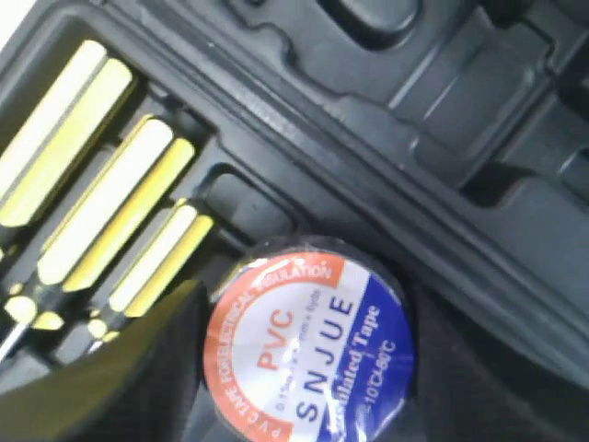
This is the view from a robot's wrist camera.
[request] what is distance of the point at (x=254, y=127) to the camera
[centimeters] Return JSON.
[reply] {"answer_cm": 13.3}
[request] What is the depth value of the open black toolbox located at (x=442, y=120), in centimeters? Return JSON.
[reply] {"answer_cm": 15.3}
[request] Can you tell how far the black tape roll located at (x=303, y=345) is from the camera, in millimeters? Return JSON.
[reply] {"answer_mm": 105}
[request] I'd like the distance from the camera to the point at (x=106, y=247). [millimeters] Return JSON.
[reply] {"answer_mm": 145}
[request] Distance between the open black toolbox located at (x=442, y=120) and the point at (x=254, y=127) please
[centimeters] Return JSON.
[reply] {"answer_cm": 6.5}
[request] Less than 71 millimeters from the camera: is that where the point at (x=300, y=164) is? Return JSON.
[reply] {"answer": false}
